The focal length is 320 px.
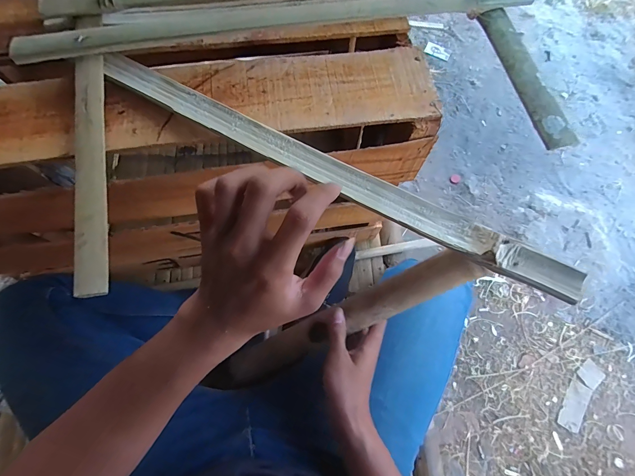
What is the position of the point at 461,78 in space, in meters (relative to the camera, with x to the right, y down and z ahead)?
(0.711, -0.791, 1.556)

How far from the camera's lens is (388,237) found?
638 millimetres

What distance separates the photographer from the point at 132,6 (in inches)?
11.82

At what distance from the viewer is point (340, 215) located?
0.485m

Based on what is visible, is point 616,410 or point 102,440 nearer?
point 102,440

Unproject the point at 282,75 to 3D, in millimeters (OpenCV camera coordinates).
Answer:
(-35, -162, 314)

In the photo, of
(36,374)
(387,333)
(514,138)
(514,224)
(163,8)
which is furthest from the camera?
(514,138)

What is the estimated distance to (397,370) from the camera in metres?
0.444

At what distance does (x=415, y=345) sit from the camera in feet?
1.517

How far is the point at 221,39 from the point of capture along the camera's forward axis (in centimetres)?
32.4

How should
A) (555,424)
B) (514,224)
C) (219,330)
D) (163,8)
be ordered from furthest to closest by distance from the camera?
(514,224) → (555,424) → (163,8) → (219,330)

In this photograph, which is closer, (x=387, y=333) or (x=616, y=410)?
(x=387, y=333)

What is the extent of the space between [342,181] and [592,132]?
1.826 m

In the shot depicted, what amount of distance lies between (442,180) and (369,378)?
1.221 metres

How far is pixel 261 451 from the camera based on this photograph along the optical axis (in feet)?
1.261

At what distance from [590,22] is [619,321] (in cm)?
152.3

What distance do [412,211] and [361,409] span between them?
241 millimetres

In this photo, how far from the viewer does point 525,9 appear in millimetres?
1619

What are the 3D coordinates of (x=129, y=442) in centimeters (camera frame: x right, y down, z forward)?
(-15.1, 16.5, 25.4)

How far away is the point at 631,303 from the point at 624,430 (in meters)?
0.462

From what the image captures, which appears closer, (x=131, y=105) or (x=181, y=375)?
(x=181, y=375)

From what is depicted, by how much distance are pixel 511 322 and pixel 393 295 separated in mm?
1095

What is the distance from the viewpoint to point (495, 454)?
1.091 metres
